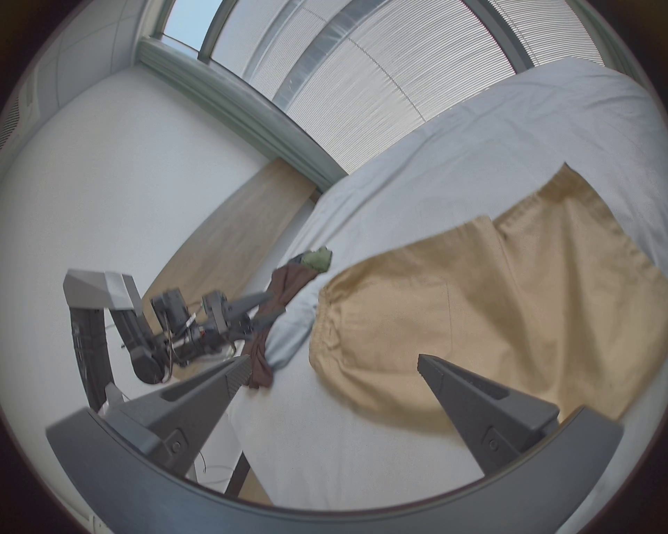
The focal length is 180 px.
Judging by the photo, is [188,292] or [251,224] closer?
[188,292]

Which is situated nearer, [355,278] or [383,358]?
[383,358]

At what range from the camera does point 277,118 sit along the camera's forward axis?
0.974 meters

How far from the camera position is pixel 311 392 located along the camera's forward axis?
27.1cm

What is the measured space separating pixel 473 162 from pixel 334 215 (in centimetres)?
55.9

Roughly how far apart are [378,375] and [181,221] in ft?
3.715

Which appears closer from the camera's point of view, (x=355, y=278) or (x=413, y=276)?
(x=413, y=276)

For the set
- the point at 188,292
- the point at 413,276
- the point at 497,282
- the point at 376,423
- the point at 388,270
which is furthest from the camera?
the point at 188,292

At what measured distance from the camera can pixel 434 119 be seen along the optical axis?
66.4 cm

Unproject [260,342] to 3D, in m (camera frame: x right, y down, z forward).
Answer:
(-0.189, 0.196, 0.431)

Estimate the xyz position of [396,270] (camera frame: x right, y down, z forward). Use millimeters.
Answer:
(93, 6, 257)

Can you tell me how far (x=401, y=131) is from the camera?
915mm

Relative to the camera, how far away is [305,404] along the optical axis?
0.860 ft

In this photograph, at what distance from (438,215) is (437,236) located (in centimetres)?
11.1

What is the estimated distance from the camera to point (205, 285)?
2.513 ft

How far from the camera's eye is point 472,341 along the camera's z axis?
150 mm

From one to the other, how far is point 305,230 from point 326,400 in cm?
87.6

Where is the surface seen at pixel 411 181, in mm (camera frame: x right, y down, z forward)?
(216, -236, 448)

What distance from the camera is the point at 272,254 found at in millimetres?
1038

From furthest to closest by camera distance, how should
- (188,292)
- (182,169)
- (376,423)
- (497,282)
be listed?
(182,169) > (188,292) > (376,423) > (497,282)

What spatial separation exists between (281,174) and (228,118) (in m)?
0.647

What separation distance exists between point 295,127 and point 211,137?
624 millimetres

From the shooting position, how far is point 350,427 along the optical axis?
186mm
